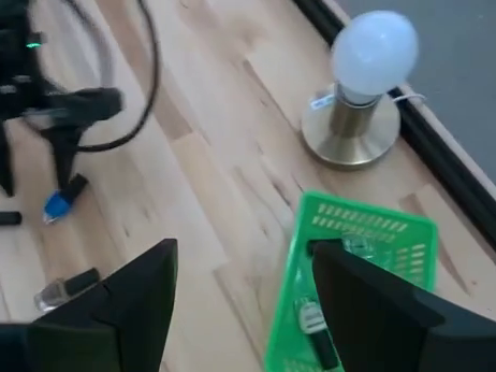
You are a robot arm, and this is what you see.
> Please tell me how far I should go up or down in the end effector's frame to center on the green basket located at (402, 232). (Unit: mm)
84 millimetres down
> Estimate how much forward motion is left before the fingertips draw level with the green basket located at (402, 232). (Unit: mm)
181 millimetres
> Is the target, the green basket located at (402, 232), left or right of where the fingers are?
right
